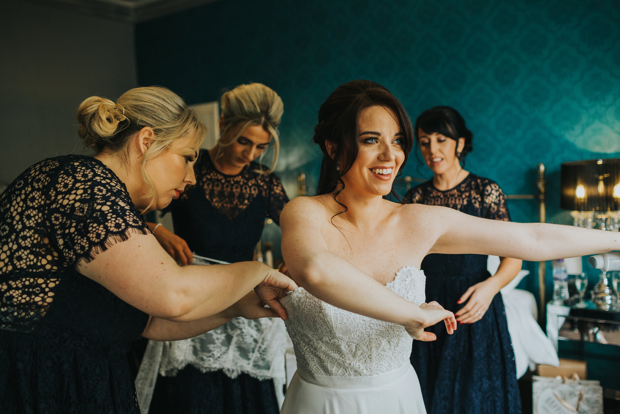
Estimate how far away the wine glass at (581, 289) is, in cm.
300.2
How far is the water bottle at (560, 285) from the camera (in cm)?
309.0
